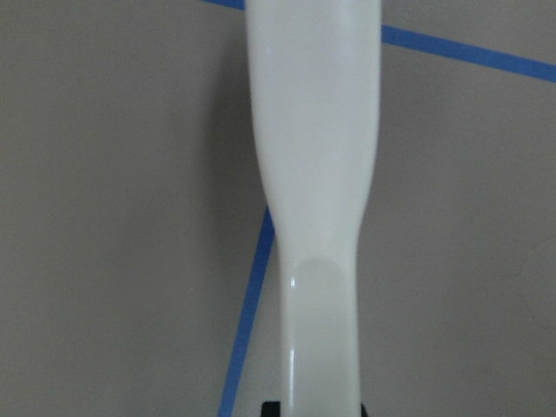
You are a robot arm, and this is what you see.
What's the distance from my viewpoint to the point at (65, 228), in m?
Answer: The depth is 0.286 m.
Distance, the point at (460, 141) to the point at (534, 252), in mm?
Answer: My estimate is 92 mm.
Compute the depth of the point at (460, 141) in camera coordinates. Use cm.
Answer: I'd estimate 26.2 cm.
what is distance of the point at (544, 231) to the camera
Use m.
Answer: The point at (544, 231) sits about 0.269 m away.
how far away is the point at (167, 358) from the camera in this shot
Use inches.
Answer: Somewhere near 11.7 in.
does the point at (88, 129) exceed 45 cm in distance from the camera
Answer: No.
